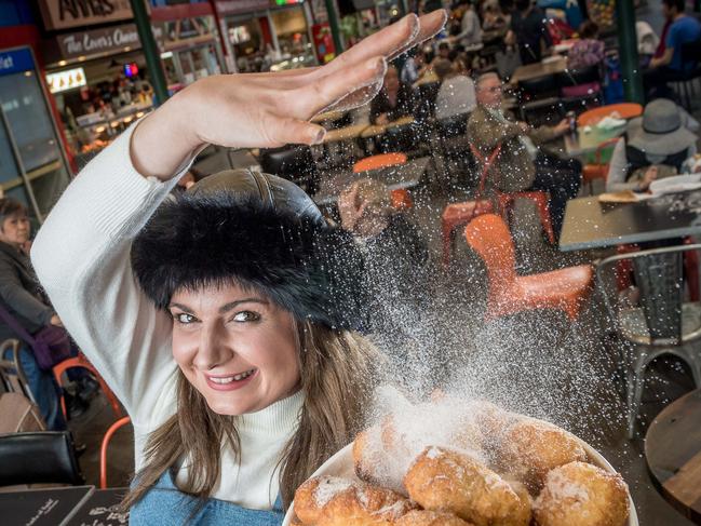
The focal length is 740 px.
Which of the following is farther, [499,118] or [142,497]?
[499,118]

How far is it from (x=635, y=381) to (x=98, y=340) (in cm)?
324

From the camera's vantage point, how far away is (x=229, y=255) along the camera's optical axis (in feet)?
4.53

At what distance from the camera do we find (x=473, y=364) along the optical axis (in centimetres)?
147

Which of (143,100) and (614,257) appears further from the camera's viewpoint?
(143,100)

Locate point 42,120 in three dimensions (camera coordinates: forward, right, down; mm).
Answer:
(9883, -4092, -1895)

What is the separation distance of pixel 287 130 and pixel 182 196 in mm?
591

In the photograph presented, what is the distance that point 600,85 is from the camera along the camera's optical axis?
900 centimetres

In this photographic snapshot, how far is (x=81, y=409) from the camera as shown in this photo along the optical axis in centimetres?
595

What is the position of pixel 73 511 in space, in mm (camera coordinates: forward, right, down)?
(2617, -973, 874)

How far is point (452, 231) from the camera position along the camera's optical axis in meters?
4.62

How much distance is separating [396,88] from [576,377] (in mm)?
2962

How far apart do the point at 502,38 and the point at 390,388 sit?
14.0 metres

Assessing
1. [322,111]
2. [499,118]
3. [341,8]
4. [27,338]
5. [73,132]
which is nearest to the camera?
[322,111]

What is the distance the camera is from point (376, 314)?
1.49 meters

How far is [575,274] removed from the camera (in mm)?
4426

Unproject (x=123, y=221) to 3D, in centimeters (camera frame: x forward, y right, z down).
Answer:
(123, -38, -7)

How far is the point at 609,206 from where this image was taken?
15.3 feet

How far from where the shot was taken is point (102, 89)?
11.1 meters

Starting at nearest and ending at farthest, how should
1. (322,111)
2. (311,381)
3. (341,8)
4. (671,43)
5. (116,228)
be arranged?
(322,111) < (116,228) < (311,381) < (671,43) < (341,8)

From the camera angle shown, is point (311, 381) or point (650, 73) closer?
point (311, 381)

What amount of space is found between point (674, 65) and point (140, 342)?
866 cm

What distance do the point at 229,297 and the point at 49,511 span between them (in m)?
1.76
